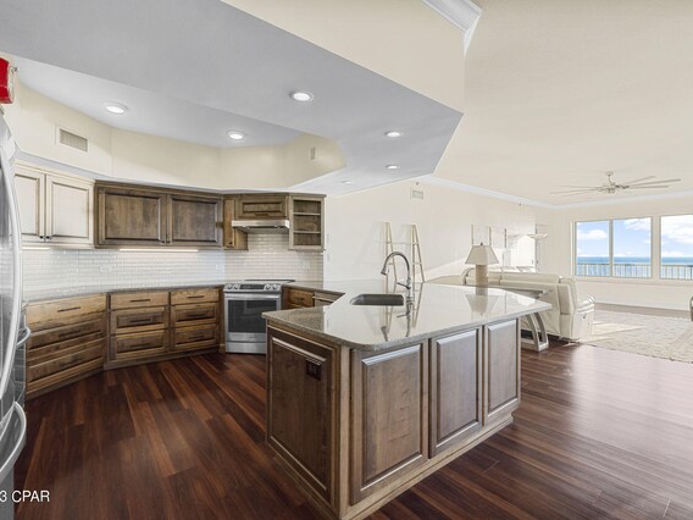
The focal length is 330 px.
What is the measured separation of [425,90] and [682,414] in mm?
3258

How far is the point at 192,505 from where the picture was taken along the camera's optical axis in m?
1.73

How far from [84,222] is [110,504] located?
3.11 meters

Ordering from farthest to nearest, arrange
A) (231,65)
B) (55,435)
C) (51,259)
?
(51,259)
(55,435)
(231,65)

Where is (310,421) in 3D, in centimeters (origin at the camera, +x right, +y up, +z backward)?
(-19, -86, -178)

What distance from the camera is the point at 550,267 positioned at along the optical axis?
9.46 meters

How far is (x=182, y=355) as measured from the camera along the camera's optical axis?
427 centimetres

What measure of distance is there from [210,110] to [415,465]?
3.48m

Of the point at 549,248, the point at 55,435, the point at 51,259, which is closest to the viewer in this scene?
the point at 55,435

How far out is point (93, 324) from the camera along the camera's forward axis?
3.62 m

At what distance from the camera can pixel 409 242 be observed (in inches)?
234

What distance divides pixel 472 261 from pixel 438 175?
7.27ft

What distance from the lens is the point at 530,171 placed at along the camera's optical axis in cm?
578

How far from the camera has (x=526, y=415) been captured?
2667 mm

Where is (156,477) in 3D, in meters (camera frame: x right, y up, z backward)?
(-1.10, -1.27, -1.95)

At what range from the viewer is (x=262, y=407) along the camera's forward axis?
2.82 metres

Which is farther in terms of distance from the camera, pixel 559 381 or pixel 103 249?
pixel 103 249

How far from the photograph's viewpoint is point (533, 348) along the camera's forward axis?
14.5 feet

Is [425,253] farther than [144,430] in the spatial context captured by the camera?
Yes

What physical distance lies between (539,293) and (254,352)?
13.1 ft

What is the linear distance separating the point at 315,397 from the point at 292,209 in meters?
3.28

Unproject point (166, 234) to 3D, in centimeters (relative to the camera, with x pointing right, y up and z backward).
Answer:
(-229, 32, -428)

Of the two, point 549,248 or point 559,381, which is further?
point 549,248
